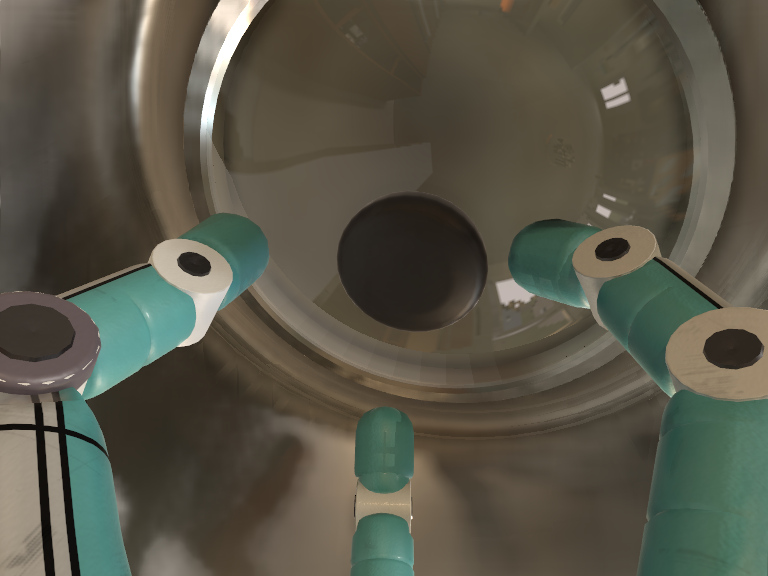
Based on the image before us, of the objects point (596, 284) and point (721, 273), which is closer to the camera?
point (596, 284)

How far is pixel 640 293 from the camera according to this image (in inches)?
3.01

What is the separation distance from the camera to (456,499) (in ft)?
0.681

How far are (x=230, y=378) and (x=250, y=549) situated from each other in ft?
0.228

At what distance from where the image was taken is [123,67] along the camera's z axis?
6.92 inches

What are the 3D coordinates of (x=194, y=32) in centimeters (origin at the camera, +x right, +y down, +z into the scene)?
(-6.3, -8.5, 17.2)

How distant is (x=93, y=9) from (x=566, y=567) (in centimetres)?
22.6

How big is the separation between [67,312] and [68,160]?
0.404ft

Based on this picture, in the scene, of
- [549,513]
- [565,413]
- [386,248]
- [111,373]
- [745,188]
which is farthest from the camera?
[565,413]

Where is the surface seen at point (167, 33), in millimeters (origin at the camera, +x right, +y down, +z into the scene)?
(-73, -86, 174)

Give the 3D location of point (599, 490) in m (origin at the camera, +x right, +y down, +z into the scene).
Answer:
(0.078, 0.073, 0.186)

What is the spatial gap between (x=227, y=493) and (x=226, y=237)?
0.130 meters

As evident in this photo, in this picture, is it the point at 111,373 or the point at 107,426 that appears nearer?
the point at 111,373

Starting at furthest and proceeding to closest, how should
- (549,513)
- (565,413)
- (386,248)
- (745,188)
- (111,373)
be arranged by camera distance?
(565,413) > (549,513) > (745,188) > (386,248) > (111,373)

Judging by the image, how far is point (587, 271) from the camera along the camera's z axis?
3.39 inches

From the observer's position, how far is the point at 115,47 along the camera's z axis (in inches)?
6.60

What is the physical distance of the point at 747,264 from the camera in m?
0.175

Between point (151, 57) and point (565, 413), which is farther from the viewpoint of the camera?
point (565, 413)

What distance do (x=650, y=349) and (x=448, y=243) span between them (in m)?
0.063

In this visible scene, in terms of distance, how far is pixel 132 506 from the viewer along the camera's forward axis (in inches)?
6.58

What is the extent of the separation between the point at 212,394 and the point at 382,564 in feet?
0.394

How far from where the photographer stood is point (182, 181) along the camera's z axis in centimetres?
20.3

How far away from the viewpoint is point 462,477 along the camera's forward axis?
216 mm
